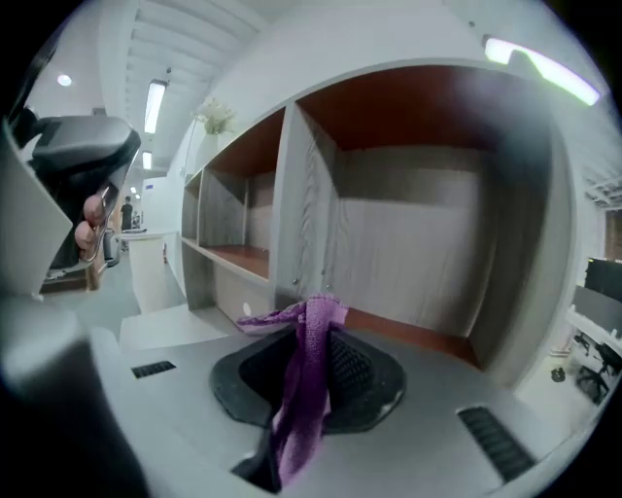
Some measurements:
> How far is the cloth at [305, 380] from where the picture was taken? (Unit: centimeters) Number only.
8.5
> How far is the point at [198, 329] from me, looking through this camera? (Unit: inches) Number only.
17.3
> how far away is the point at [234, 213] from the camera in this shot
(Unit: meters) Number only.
0.384
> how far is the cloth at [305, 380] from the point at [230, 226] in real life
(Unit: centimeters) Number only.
40.6
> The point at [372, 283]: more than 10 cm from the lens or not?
yep
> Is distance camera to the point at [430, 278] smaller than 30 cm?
yep
